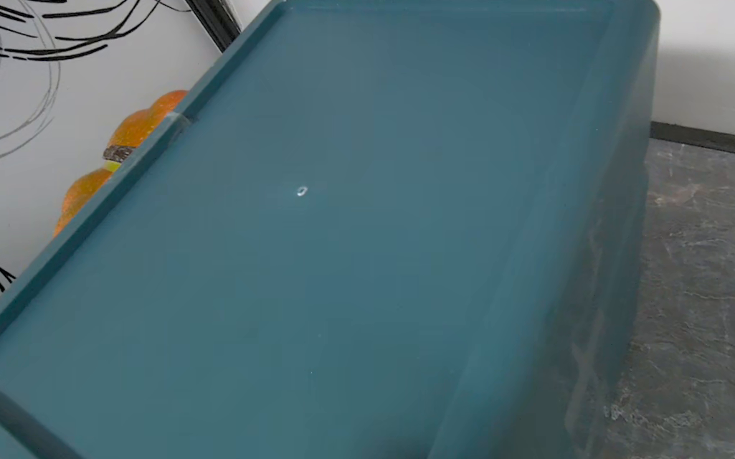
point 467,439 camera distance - 9.6 centimeters
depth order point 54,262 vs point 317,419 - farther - point 54,262
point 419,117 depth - 16.7 centimeters
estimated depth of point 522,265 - 11.4 centimeters
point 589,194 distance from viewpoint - 12.2 centimeters
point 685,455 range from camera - 25.3 centimeters
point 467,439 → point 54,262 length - 16.9 centimeters
